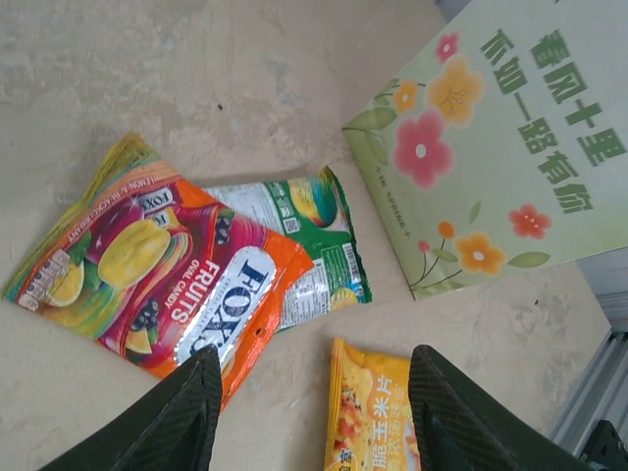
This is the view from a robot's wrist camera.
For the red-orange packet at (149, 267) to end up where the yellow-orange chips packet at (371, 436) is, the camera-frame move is 15.3 centimeters right, 14.4 centimeters down and 6.6 centimeters forward.
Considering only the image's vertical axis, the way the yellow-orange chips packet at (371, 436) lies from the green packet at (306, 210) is down.
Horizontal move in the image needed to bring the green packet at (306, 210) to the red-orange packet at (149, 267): left.
